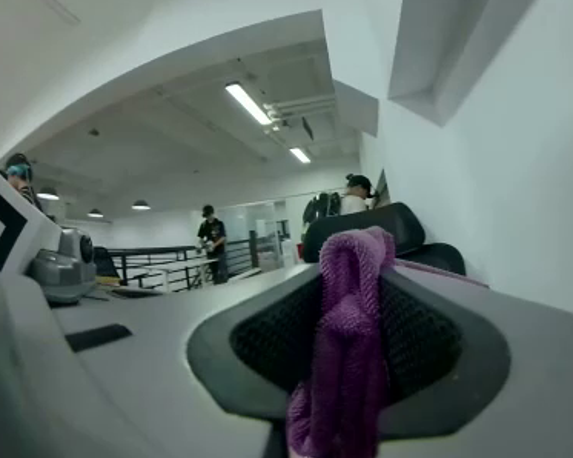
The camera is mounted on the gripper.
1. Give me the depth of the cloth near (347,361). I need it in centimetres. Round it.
11 centimetres
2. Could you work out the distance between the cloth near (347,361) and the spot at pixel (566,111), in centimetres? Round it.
40 centimetres
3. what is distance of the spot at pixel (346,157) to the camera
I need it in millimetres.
5346 millimetres
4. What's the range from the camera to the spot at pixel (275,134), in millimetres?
4064 millimetres
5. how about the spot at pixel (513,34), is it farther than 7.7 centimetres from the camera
yep
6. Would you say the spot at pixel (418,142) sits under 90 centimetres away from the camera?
yep
